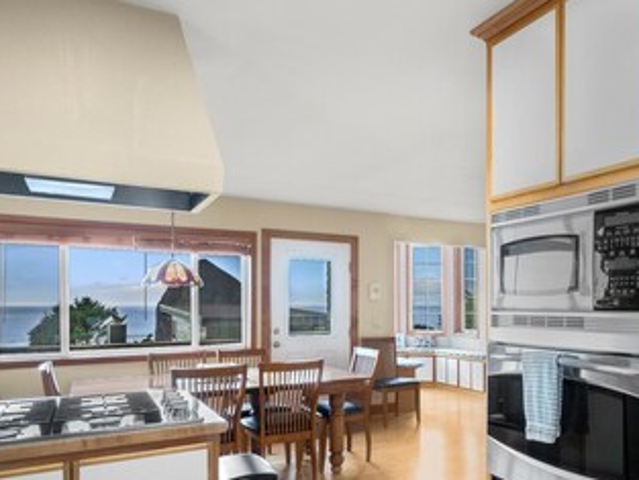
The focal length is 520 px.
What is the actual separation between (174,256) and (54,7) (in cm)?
365

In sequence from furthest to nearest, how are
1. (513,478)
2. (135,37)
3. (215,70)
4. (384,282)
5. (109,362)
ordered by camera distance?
1. (384,282)
2. (109,362)
3. (215,70)
4. (135,37)
5. (513,478)

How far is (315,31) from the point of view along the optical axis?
8.03ft

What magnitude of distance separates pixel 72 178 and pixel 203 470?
44.4 inches

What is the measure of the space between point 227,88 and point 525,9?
1.72 m

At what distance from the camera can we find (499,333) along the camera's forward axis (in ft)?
6.40

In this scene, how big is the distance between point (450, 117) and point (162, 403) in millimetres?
2322

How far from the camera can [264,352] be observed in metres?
5.57

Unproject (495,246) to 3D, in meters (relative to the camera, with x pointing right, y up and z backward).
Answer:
(0.73, -0.03, -2.07)

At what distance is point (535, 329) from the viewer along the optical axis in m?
1.77

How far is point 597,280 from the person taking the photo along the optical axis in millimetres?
1557

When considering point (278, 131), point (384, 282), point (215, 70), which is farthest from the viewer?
point (384, 282)

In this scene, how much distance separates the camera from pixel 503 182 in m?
2.07

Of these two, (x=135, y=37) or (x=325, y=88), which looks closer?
(x=135, y=37)

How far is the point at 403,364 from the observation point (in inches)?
266

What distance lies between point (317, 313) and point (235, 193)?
1.61 m

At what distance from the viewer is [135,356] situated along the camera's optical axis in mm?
5551

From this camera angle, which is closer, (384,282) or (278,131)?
(278,131)

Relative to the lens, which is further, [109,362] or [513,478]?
[109,362]

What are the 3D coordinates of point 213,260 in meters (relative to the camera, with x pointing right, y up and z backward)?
(-1.05, -0.26, -6.03)

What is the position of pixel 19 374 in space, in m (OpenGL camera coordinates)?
(-2.54, -1.24, -5.19)

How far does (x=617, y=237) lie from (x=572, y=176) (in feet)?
1.00

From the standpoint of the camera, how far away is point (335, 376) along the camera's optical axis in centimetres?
437
